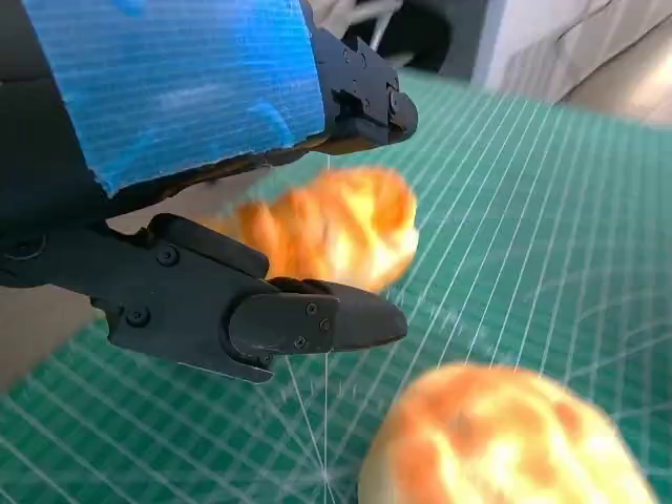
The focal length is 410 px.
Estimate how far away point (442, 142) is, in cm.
28.9
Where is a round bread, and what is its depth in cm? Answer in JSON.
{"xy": [503, 437], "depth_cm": 9.7}
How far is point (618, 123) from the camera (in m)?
0.32
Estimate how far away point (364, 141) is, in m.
0.11
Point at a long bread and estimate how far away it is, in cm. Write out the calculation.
Position in the image: (340, 225)
Edge pixels: (236, 208), (418, 236)
Apparent size = √((418 - 236)² + (236 - 208)²) = 184 px
Real size ≈ 8.1 cm
Distance = focal length · real size / apparent size = 410 · 8.1 / 184 = 18.0 cm
